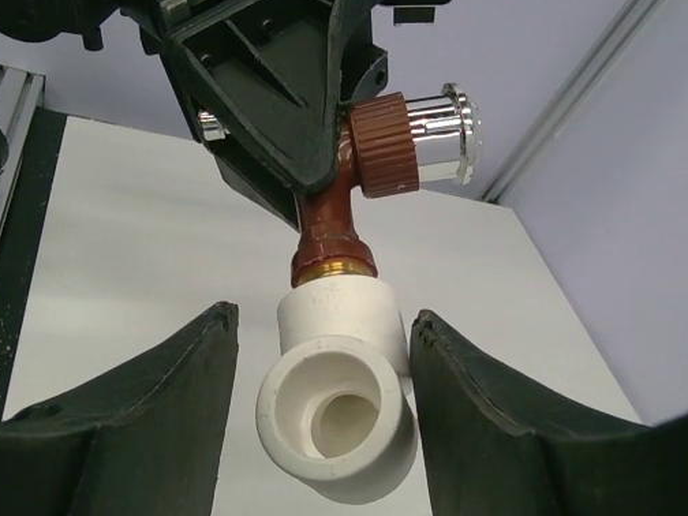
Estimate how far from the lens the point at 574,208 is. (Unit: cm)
around 81.1 centimeters
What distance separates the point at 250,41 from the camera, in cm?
around 20.6 centimeters
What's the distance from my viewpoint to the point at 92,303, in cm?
around 46.9 centimeters
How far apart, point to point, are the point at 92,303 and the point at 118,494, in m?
around 0.445 meters
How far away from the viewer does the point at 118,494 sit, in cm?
around 6.9 centimeters
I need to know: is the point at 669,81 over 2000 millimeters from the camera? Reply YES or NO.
NO
